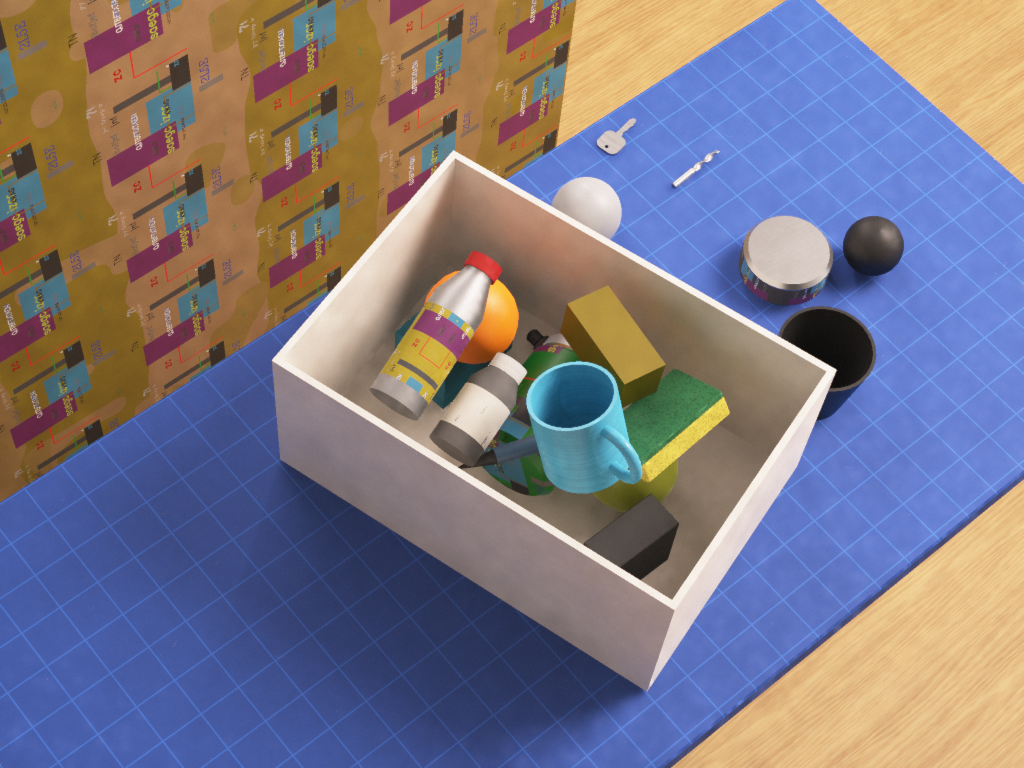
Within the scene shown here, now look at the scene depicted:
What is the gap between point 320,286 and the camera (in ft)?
8.212

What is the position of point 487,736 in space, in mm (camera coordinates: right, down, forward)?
(-20, 289, 1579)

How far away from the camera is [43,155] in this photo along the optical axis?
75.31 inches

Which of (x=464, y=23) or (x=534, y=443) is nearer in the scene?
(x=534, y=443)

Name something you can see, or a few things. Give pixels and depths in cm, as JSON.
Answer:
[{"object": "ball", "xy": [590, 205], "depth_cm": 177.6}, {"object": "box", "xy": [637, 538], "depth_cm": 159.4}]

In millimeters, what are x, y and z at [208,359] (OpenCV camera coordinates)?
(-385, -31, 2442)

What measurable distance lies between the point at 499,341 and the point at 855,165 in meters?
0.477

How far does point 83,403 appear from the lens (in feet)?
7.585

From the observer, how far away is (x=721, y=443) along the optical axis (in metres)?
1.728

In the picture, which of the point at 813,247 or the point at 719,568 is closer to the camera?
the point at 719,568

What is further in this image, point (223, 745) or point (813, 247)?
point (813, 247)

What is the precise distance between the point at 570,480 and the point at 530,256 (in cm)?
25.4

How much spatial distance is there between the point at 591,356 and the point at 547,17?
35.48 inches

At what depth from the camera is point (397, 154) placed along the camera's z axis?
2.389 m

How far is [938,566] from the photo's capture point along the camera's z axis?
2.611 meters

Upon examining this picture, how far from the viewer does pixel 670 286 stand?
63.67 inches

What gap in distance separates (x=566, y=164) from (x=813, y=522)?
1.433 feet

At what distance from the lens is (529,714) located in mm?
1591
